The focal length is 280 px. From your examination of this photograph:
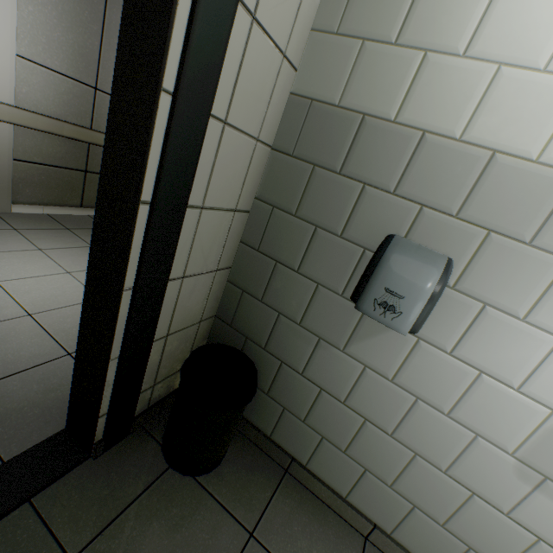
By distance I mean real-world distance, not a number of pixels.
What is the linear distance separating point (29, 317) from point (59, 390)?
735 millimetres

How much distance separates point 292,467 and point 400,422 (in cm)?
71

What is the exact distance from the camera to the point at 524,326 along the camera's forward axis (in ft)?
3.36

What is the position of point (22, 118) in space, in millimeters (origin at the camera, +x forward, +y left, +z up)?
(2891, 2660, 1649)

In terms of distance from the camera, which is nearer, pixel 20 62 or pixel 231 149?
pixel 231 149

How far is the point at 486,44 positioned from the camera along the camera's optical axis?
0.95 meters

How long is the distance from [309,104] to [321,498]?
6.68 feet

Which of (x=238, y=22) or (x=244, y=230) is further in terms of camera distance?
(x=244, y=230)

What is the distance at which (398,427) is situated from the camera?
4.25ft

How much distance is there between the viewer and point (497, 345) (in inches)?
42.2

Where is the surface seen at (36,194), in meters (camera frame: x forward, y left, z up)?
(3.35, 2.91, 0.99)

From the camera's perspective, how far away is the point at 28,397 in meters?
1.47

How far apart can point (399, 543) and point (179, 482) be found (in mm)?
1143

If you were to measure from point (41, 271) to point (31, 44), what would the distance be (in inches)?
90.7

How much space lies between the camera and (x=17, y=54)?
269cm

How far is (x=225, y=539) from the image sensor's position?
1232 millimetres

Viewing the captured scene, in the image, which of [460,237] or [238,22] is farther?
[460,237]

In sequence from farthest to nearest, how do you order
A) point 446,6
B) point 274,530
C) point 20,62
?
point 20,62 > point 274,530 > point 446,6

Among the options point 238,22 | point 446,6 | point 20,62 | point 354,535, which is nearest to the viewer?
point 238,22

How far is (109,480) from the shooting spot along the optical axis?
1.27m

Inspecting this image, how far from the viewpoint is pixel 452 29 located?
3.23 feet

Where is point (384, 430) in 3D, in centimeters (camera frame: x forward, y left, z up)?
(133, -52, -74)

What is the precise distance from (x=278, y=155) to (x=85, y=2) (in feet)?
11.3
